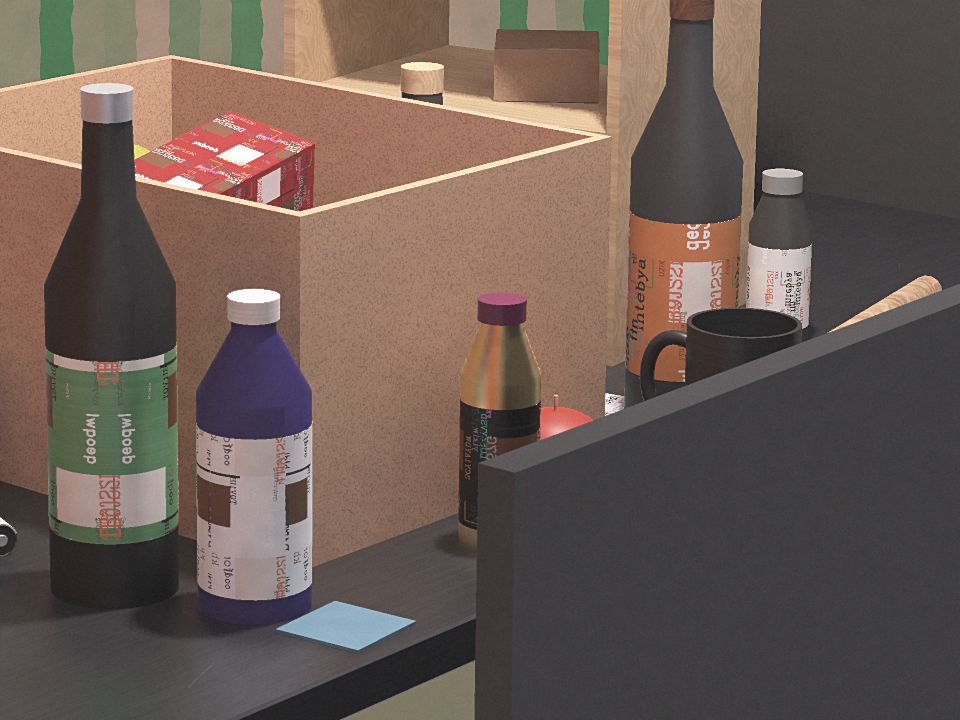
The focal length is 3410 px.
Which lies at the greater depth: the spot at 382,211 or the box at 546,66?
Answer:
the box at 546,66
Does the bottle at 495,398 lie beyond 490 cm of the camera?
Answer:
no
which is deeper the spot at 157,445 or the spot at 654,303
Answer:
the spot at 654,303
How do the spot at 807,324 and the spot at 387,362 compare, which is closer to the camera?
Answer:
the spot at 387,362
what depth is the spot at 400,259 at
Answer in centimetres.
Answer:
207 cm
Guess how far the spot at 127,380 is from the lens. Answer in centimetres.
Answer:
195 cm
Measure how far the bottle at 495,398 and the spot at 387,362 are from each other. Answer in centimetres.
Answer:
7 cm
